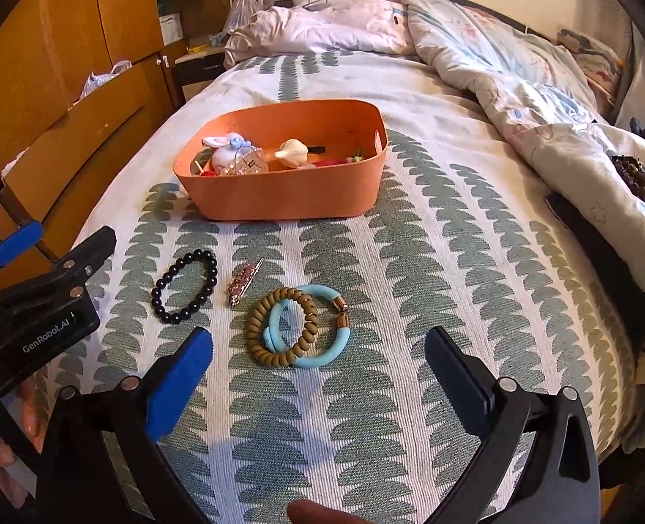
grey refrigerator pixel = Not found.
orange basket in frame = Yes.
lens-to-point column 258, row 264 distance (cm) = 22.0
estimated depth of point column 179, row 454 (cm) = 12.1
